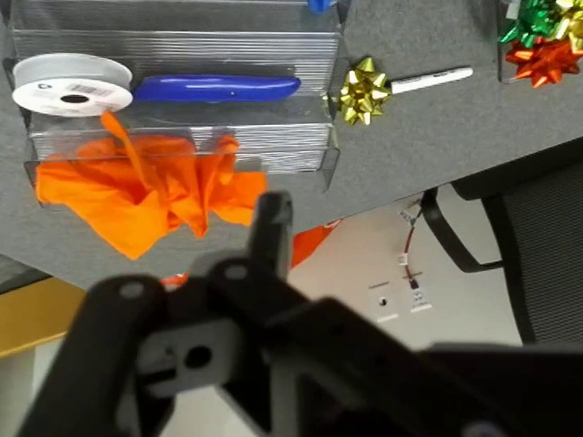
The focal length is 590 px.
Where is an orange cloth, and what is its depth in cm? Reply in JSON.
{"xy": [149, 190], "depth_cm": 47.0}
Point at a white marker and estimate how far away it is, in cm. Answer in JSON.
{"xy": [432, 79], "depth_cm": 61.3}
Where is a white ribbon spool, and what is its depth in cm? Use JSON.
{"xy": [72, 87], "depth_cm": 43.7}
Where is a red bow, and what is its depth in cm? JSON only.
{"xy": [546, 60], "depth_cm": 53.0}
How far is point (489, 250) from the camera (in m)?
1.624
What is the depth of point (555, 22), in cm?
48.9
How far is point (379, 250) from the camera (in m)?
2.186
